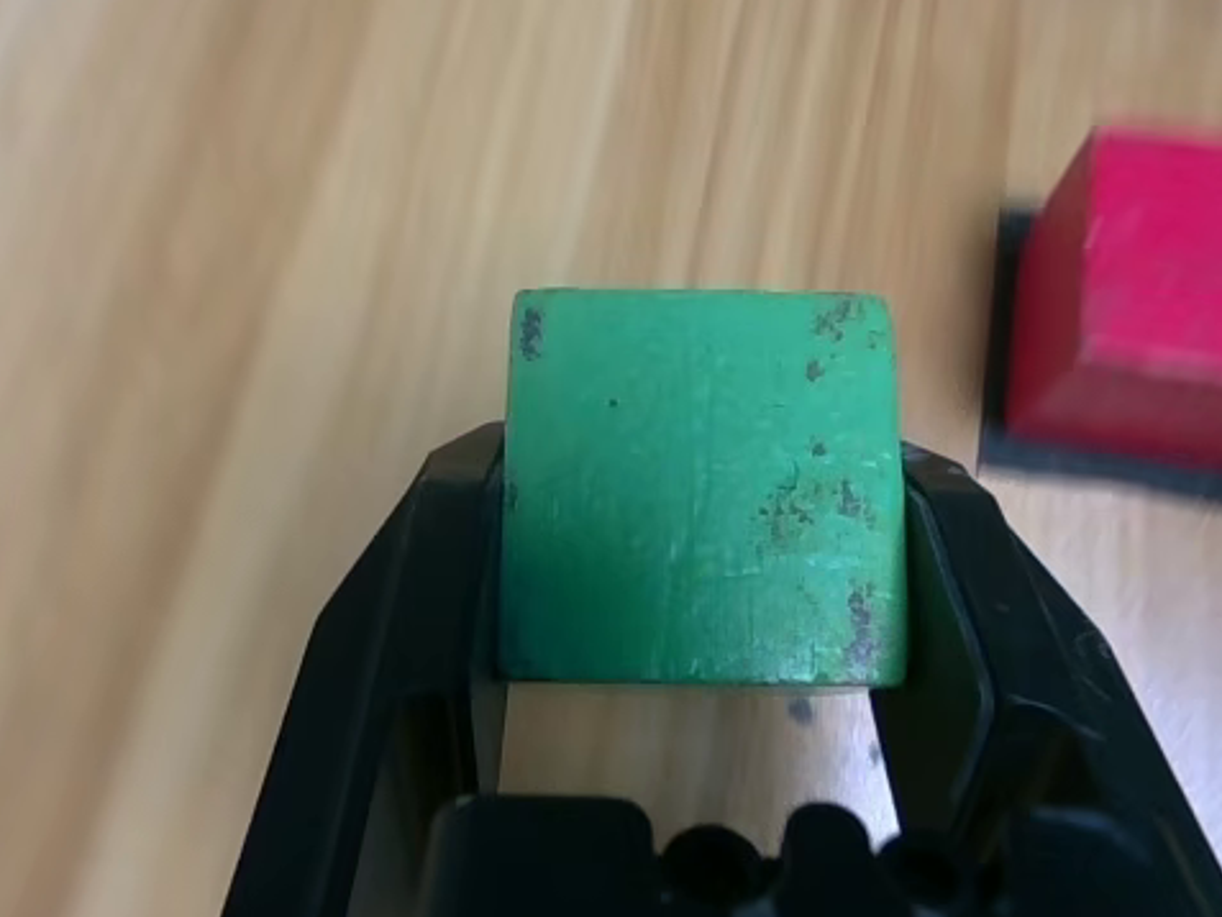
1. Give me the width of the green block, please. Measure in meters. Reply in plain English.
Width-wise, the green block comes in at 0.039 meters.
